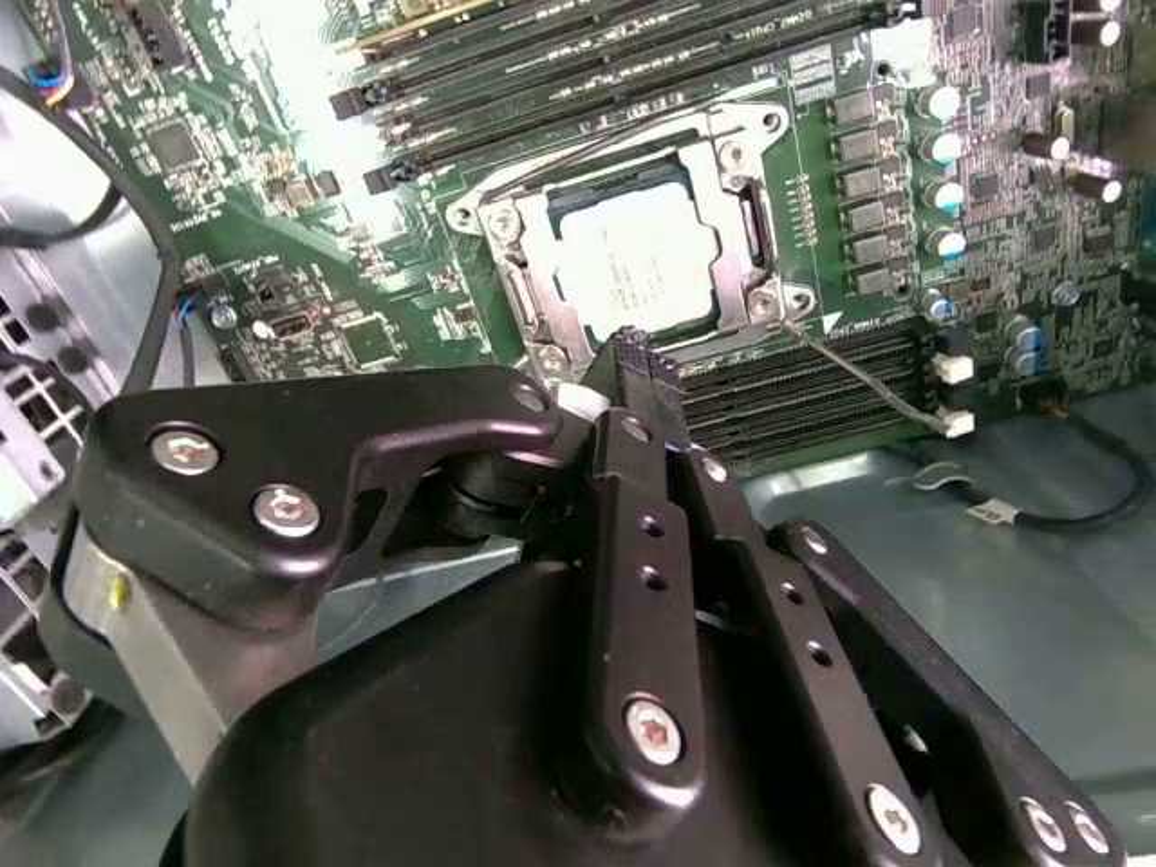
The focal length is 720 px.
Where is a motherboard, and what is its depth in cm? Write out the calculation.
Location: (400, 185)
Opposite edges: (177, 237), (1137, 237)
Apparent size = 1137 − 177 = 960 px
True size ≈ 29.6 cm
Distance = focal length × true size / apparent size = 720 × 29.6 / 960 = 22.2 cm
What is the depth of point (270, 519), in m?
0.07
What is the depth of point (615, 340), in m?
0.16
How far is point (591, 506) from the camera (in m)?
0.10
